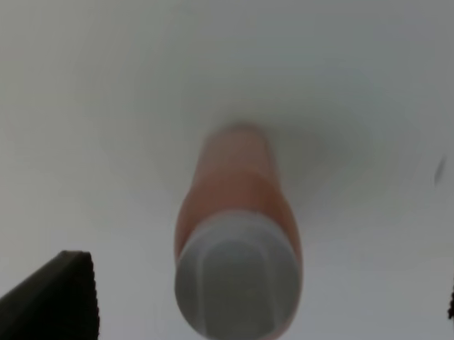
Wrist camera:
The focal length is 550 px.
**Tell me the distance from the camera to the pink bottle.
1) 5 inches
2) 8 inches
3) 3 inches
4) 13 inches**
1

